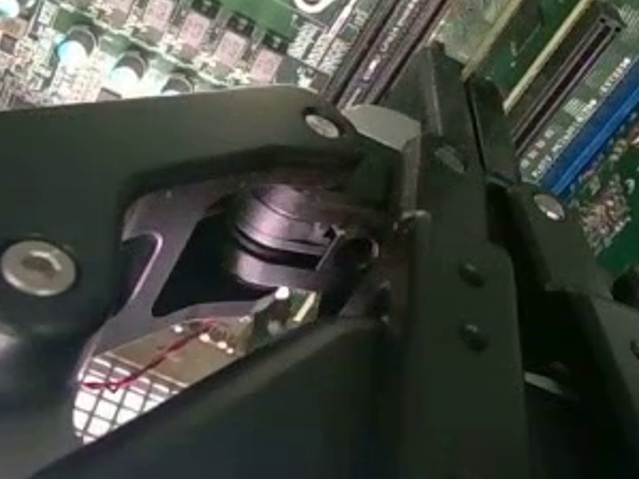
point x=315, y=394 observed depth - 80 millimetres.
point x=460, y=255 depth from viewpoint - 98 millimetres.
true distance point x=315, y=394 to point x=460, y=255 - 27 millimetres.
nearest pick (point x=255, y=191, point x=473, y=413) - Point x=473, y=413.
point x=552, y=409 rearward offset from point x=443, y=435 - 21 millimetres.
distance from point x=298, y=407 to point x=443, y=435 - 14 millimetres.
